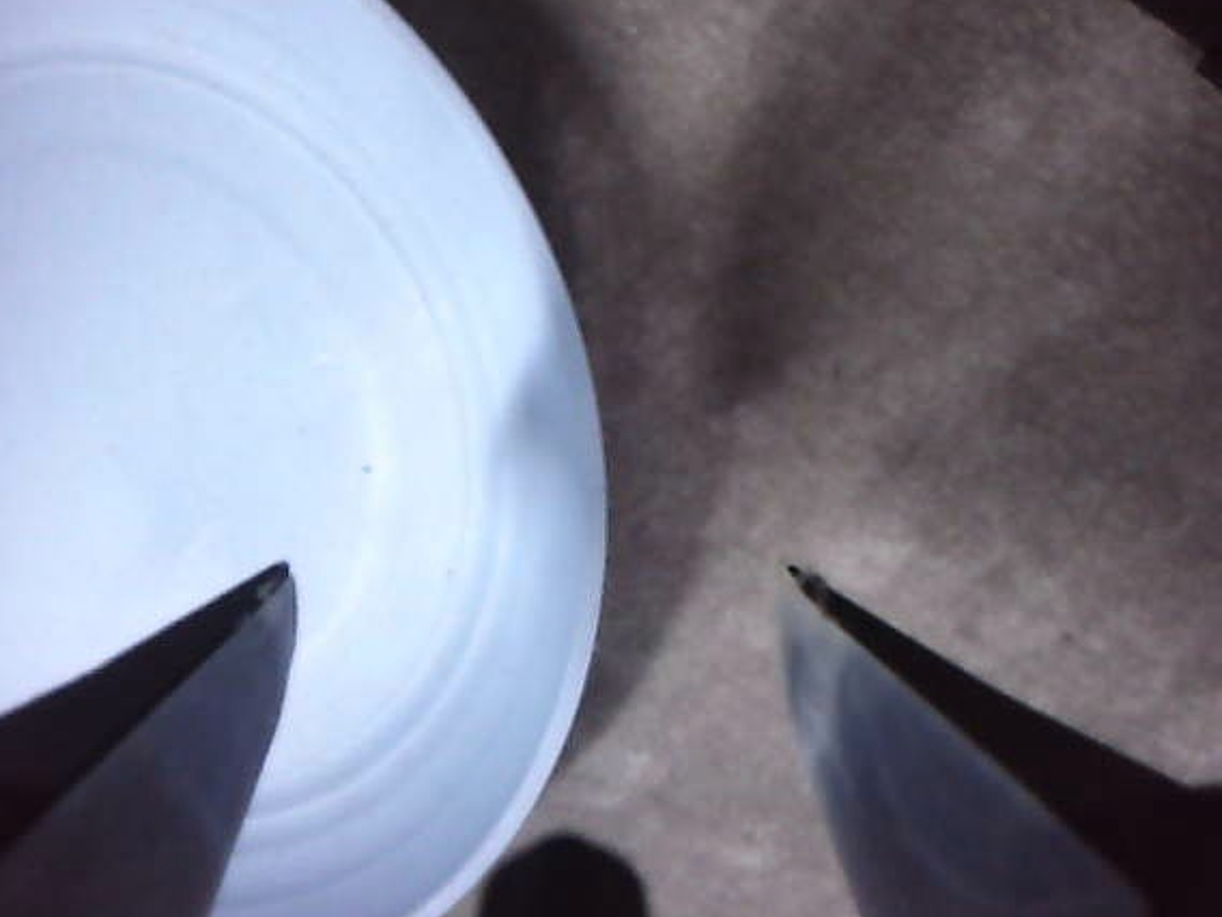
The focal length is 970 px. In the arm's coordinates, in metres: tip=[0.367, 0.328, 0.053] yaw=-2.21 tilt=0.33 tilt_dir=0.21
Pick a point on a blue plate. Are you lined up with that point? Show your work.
Blue plate: at (171, 319)
Where the gripper would land: (569, 562)
Offset right in the picture ≈ -0.078 m
Offset up in the picture ≈ 0.033 m
Picture right, in the arm's axes = (cos(yaw), sin(yaw)) = (cos(-2.21), sin(-2.21)) = (-0.597, -0.803)
Picture up, in the arm's axes = (-sin(yaw), cos(yaw)) = (0.803, -0.597)
Move = offset right · picture right + offset up · picture up = -0.078 · (-0.597, -0.803) + 0.033 · (0.803, -0.597) = (0.073, 0.043) m
Goal = tip + move = (0.367, 0.328) + (0.073, 0.043) = (0.440, 0.371) m
Distance to move = √(0.073² + 0.043²) = 0.085 m
Lined up (within 0.02 m)? 0.085 ≥ 0.02, so no
